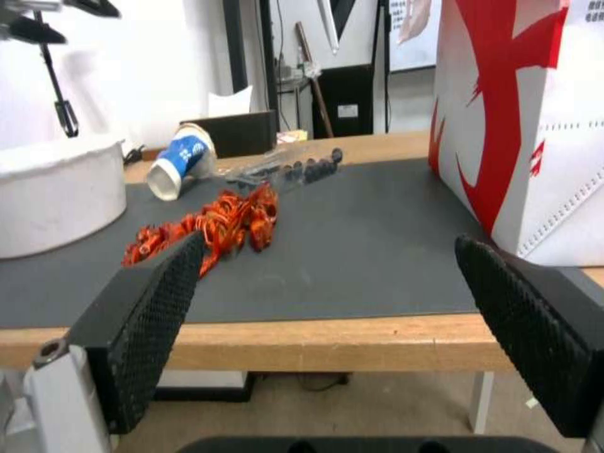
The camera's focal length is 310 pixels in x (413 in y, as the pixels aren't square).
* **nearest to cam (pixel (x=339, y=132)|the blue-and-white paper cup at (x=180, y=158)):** the blue-and-white paper cup at (x=180, y=158)
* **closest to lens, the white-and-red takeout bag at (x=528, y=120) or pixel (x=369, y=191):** the white-and-red takeout bag at (x=528, y=120)
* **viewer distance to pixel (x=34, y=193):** 37.8 centimeters
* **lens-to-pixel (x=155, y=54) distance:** 76.3 centimeters
